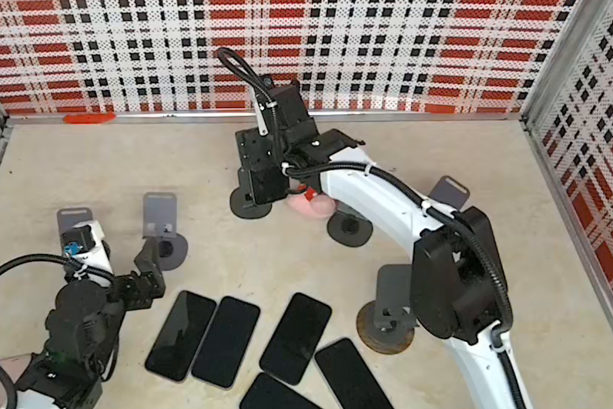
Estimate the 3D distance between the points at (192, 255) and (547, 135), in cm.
82.4
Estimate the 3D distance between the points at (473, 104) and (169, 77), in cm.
67.6
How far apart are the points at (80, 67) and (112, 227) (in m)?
0.361
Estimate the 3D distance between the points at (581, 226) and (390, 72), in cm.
48.4
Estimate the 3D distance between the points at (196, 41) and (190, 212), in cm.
34.7
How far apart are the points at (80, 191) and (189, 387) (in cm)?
44.5
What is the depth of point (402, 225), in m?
0.630
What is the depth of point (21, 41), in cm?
112.4
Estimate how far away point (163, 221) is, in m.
0.969
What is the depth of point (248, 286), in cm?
97.9
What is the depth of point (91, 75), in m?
1.207
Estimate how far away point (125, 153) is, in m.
1.199
